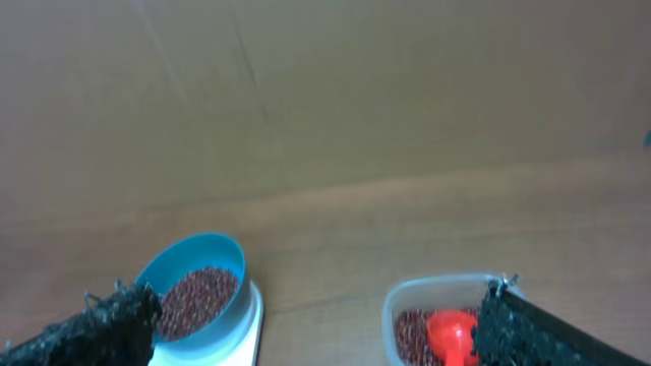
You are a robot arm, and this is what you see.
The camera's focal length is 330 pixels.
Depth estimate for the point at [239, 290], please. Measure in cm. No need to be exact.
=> 41 cm
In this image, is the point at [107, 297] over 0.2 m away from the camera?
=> yes
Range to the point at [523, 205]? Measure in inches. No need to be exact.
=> 21 in
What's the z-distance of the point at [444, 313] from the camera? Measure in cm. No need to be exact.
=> 39 cm
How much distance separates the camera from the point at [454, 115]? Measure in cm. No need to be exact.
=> 57 cm
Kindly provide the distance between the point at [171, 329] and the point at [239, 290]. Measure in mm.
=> 122 mm
